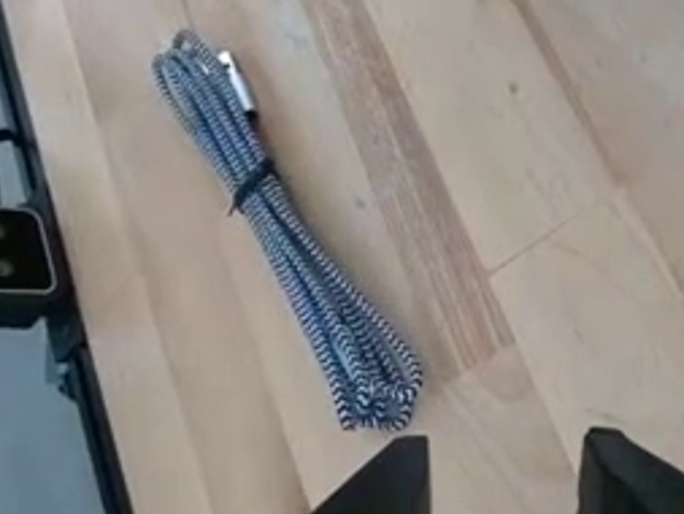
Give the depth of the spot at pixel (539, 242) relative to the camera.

Looks like 23.7 cm.

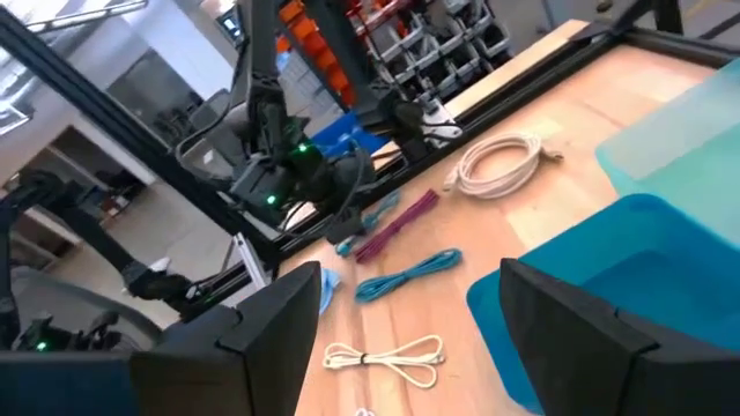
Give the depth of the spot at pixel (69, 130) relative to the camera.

Looks like 479.1 cm.

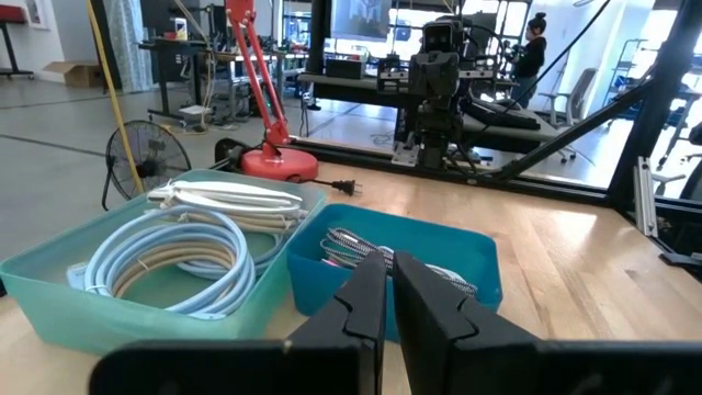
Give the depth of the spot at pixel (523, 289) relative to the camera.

Looks like 39.8 cm.

